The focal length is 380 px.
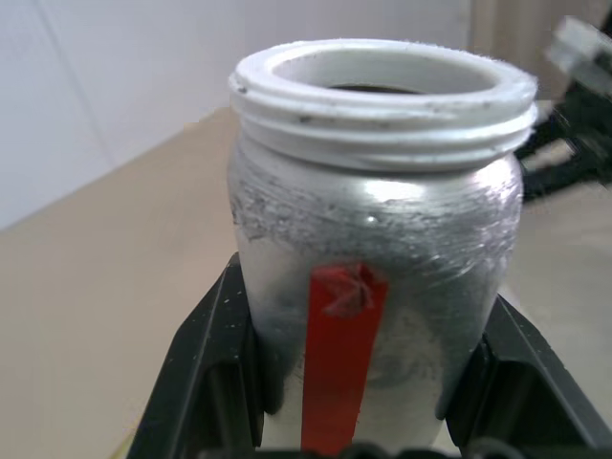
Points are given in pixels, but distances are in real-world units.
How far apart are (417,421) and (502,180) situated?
0.144ft

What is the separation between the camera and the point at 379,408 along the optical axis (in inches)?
2.48

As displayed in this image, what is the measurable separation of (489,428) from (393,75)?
64 mm

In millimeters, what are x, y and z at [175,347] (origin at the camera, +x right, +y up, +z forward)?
(-21, -19, 61)

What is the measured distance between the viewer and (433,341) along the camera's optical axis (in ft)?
0.19

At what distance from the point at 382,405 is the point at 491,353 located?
0.02 m

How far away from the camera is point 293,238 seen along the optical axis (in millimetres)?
54

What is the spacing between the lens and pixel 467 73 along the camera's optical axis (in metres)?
0.06

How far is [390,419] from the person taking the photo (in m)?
0.07

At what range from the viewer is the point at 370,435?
67 millimetres

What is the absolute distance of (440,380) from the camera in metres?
0.06

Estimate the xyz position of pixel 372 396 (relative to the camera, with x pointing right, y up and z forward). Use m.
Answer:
(0.011, -0.027, 0.061)

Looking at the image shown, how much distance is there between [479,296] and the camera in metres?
0.06

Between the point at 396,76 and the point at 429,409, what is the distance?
59mm

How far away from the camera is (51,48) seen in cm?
46.9

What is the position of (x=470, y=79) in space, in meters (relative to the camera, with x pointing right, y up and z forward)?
(0.027, 0.025, 0.061)

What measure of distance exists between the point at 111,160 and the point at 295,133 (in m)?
0.60
